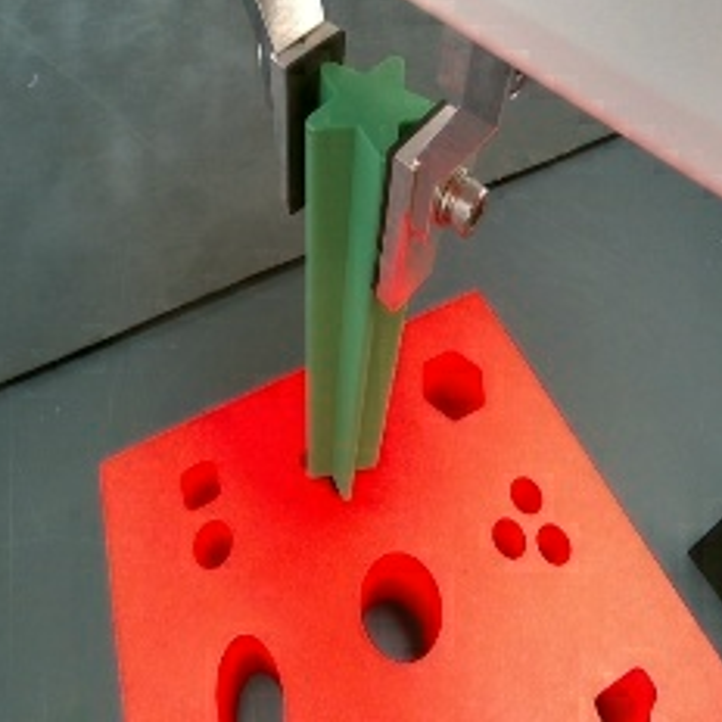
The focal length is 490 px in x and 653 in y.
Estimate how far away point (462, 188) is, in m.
0.11
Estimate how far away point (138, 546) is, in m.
0.23
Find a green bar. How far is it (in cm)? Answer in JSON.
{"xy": [353, 340], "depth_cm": 16.6}
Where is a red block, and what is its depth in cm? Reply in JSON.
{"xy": [530, 592], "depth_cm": 21.1}
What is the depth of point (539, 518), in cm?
22.8
